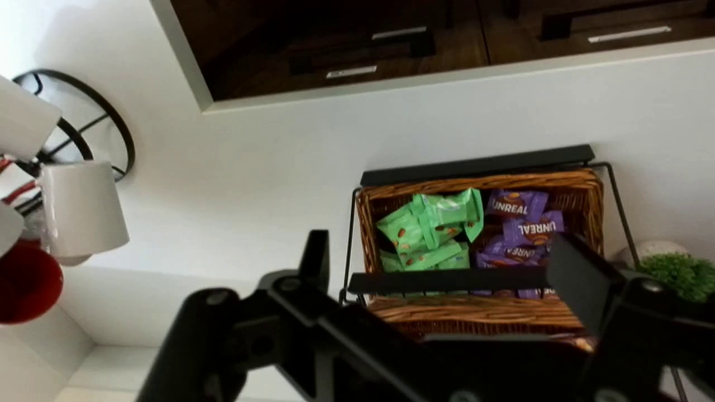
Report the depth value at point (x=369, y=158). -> Approx. 0.561 metres.
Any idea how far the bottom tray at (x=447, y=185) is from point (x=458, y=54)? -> Approx. 0.181 metres.
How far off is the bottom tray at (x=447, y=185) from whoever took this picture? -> Approx. 0.516 metres.
